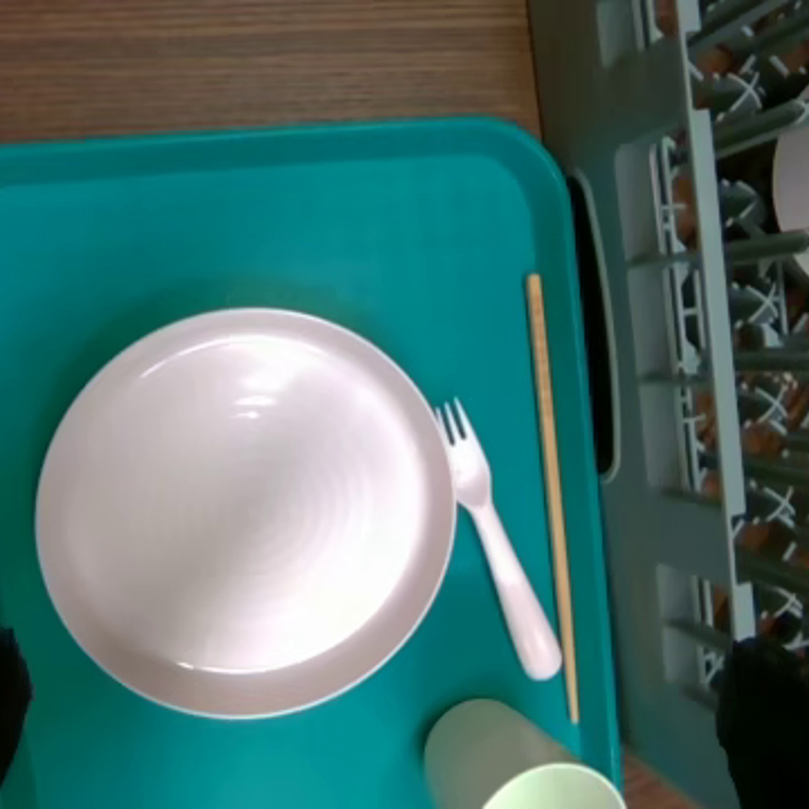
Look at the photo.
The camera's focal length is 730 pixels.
### Would a small rightward step of the gripper, as seen by the wrist camera, shrink its side-to-side gap to the fork at (524, 616)?
A) no
B) yes
B)

### Would the cup at (500, 767) have a smaller row number than the fork at (524, 616) in an image array where row 0 is the top?
A) yes
B) no
B)

